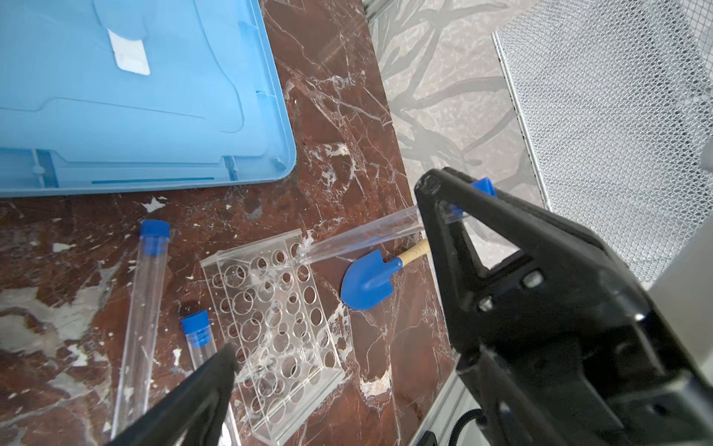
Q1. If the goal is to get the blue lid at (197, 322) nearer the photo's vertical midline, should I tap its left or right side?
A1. left

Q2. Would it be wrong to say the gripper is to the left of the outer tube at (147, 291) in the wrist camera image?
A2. yes

